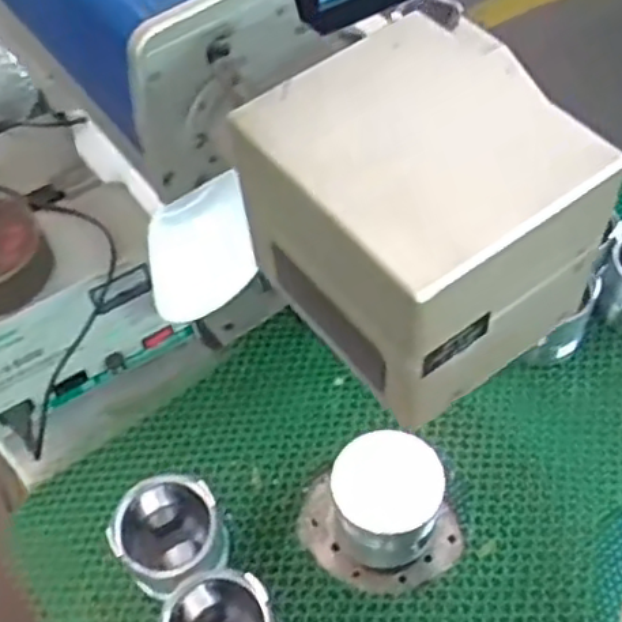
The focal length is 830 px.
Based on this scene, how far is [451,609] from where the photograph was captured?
606 mm

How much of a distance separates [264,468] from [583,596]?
261 mm

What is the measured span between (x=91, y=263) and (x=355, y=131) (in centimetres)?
40.2

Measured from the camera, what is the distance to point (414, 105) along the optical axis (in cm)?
31.4

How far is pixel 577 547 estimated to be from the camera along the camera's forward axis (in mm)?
624

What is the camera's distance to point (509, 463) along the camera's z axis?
2.202ft

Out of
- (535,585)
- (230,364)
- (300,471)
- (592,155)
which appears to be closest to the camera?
(592,155)

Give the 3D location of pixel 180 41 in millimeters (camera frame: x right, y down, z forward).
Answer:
(-59, -121, 374)

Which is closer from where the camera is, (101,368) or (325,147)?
(325,147)

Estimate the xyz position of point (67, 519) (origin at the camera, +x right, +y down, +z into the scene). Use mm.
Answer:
(-200, 171, 673)

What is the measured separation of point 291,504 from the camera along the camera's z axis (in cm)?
65.9

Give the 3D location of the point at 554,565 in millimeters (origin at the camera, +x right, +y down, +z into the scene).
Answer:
(182, 190, 618)

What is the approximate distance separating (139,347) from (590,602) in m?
0.426

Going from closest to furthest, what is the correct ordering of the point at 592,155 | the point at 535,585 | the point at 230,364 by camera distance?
the point at 592,155
the point at 535,585
the point at 230,364

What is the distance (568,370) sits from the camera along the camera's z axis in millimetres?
733

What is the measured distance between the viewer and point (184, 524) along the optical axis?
2.068 feet

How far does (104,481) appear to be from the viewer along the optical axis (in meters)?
0.695

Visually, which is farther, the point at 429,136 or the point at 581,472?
the point at 581,472

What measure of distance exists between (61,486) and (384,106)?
50.5cm

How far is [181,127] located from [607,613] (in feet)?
1.510

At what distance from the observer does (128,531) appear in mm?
613

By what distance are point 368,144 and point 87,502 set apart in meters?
0.481
